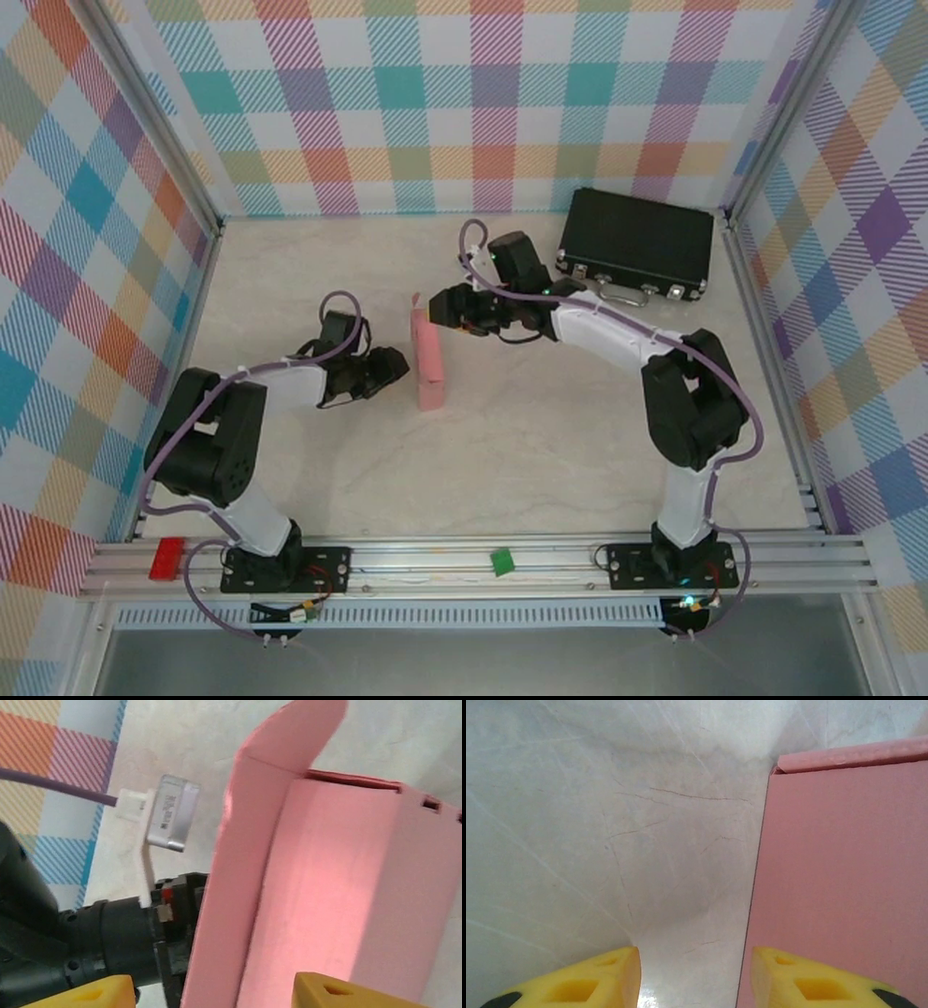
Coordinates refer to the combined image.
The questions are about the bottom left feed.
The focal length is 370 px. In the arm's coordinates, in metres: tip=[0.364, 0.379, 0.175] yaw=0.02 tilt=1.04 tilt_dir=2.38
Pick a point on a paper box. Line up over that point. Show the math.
Paper box: pixel (349, 901)
Spot straight below the gripper: (375, 967)
Offset right in the image ≈ 0.006 m, after correcting for the viewing angle (in raw pixels, the point is left of the landing spot)
Offset up in the image ≈ 0.025 m
Image right, in the arm's axes = (cos(yaw), sin(yaw)) = (cos(0.02), sin(0.02)) = (1.000, 0.020)
Image up, in the arm's axes = (-sin(yaw), cos(yaw)) = (-0.020, 1.000)
Move = offset right × image right + offset up × image up = 0.006 × (1.000, 0.020) + 0.025 × (-0.020, 1.000) = (0.005, 0.025) m
Goal = tip + move = (0.364, 0.379) + (0.005, 0.025) = (0.369, 0.404) m
Distance to move = √(0.005² + 0.025²) = 0.025 m
Lined up already (within 0.02 m)? 0.025 ≥ 0.02, so no
